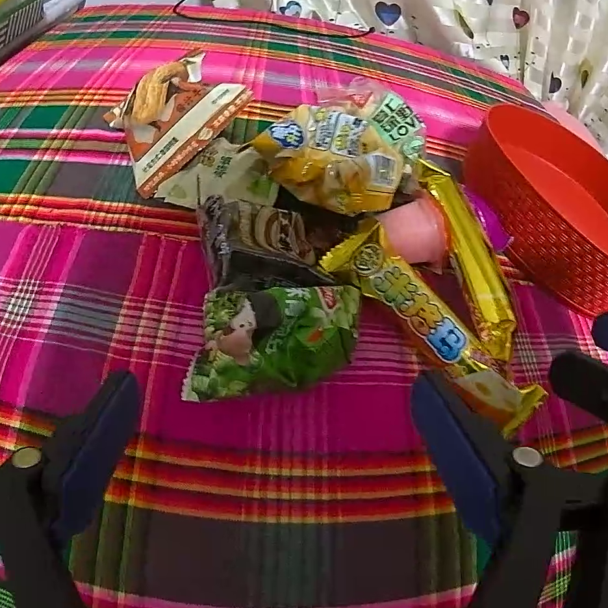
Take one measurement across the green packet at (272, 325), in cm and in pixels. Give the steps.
True span ≈ 4.2 cm
Edge pixels: (272, 286), (272, 392)
Apparent span = 392 - 286 = 106 px
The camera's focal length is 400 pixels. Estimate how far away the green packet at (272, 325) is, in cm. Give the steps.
Depth = focal length * true span / apparent span = 400 * 4.2 / 106 = 15.8 cm
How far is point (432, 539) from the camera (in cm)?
13.1
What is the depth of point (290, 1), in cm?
55.3
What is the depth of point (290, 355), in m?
0.153
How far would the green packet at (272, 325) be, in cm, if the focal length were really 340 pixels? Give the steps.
Depth = focal length * true span / apparent span = 340 * 4.2 / 106 = 13.5 cm
